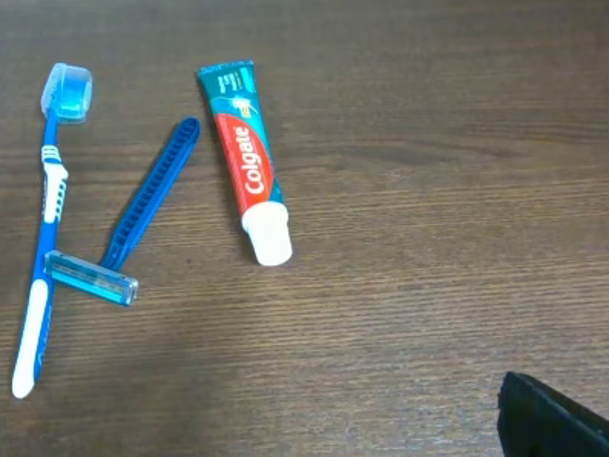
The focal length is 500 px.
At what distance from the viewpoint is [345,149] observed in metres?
0.28

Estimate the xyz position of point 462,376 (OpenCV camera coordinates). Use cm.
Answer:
(6.4, 6.1, 21.6)

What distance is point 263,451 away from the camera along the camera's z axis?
190mm

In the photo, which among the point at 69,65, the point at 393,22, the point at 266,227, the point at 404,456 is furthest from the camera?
the point at 393,22

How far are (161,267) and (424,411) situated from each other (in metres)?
0.13

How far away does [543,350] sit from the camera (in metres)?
0.23

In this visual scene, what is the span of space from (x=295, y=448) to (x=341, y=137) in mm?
168

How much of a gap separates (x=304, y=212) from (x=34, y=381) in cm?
14.5

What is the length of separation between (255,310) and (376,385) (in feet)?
0.19

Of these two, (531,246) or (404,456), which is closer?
(404,456)

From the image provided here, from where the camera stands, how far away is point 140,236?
23.5cm

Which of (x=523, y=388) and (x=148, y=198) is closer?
(x=523, y=388)

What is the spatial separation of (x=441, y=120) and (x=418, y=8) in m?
0.11

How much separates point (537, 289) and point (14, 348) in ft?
0.77

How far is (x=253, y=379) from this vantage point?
20.4 cm

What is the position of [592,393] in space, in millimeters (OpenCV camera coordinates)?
(115, 67, 219)

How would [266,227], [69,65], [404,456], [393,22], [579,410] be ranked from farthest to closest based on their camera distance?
1. [393,22]
2. [69,65]
3. [266,227]
4. [404,456]
5. [579,410]

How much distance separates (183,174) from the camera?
0.26 meters

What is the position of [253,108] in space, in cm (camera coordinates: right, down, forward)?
(-2.8, -6.6, 27.1)

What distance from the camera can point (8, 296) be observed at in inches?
8.27

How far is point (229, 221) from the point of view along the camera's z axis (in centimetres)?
24.7

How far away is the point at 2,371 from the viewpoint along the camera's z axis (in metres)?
0.19

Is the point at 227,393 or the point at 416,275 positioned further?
the point at 416,275
